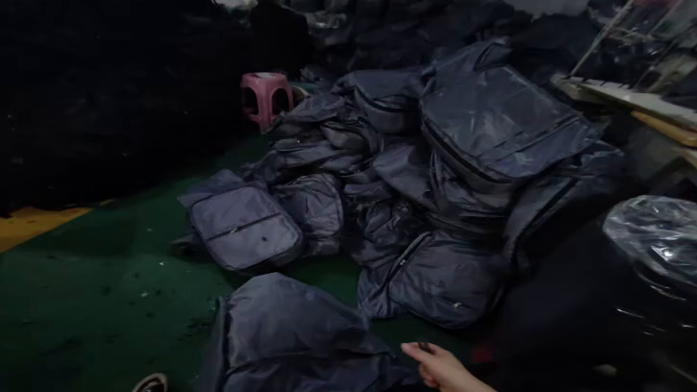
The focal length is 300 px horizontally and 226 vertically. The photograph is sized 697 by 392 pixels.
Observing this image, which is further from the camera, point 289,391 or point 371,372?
point 371,372

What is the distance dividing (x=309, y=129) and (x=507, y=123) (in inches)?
36.61

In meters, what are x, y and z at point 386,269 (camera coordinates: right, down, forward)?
(0.155, 0.389, 1.170)

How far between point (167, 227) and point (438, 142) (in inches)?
47.82

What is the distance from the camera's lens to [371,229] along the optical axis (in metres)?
1.199

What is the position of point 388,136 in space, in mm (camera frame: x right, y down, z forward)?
(156, -298, 1309)

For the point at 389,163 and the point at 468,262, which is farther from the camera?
the point at 389,163

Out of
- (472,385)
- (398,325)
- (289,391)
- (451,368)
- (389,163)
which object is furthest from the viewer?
(389,163)

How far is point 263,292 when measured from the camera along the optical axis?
1.316 ft

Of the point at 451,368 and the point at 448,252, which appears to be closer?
the point at 451,368

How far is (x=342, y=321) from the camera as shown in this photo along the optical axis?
1.528 ft

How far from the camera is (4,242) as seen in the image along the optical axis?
3.828 feet

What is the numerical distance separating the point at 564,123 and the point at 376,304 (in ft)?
3.020

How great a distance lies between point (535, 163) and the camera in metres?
0.907

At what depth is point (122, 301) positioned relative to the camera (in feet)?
3.116

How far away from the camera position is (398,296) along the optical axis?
104.9 cm

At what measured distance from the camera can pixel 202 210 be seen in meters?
1.215

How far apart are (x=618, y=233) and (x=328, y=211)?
0.864 metres

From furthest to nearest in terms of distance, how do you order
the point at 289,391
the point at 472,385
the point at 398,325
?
the point at 398,325, the point at 472,385, the point at 289,391

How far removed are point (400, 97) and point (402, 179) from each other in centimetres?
39.3

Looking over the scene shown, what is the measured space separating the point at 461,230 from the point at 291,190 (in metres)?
0.781

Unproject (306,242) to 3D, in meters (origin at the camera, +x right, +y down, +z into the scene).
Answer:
(-0.168, 0.246, 1.188)

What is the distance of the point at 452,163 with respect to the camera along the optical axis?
991 millimetres
